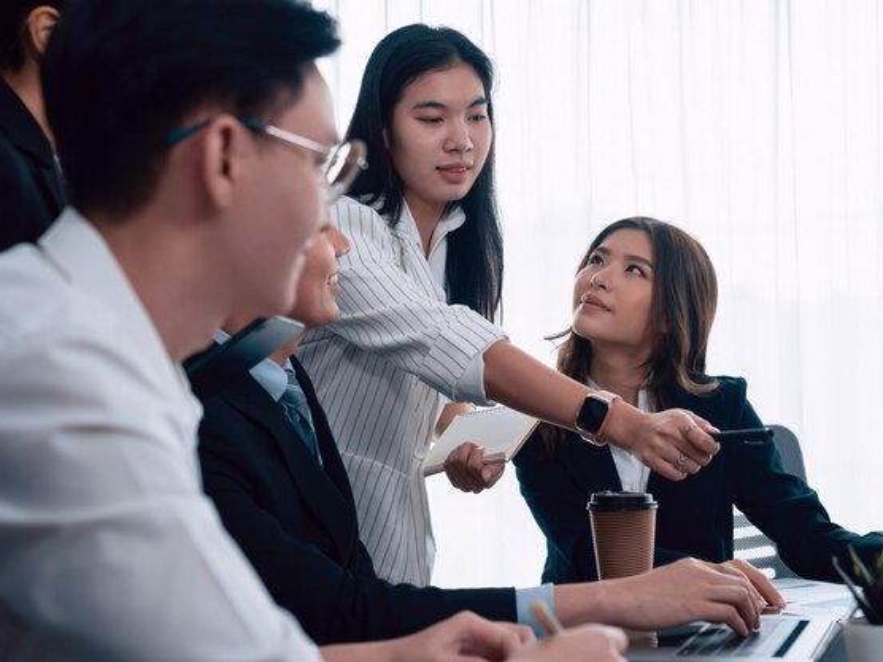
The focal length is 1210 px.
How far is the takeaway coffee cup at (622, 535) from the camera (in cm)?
153.9
